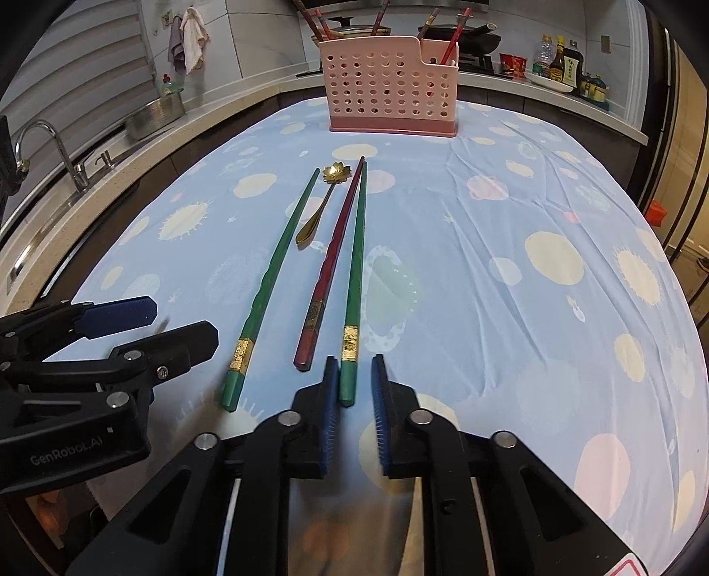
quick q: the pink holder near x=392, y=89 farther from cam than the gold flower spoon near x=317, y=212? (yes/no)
yes
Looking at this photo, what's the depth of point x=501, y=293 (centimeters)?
About 14.8 cm.
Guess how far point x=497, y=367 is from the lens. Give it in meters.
It's roughly 0.120 m from the lens.
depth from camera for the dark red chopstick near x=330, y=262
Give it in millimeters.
Looks like 173 mm.
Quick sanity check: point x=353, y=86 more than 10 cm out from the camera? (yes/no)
yes
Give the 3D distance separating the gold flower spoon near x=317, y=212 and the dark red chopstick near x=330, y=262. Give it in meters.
It's about 0.062 m.
